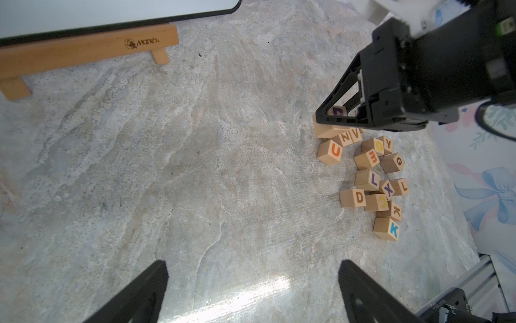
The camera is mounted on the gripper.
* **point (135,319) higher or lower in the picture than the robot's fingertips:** lower
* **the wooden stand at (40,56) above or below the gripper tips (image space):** above
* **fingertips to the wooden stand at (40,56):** 10.0 inches
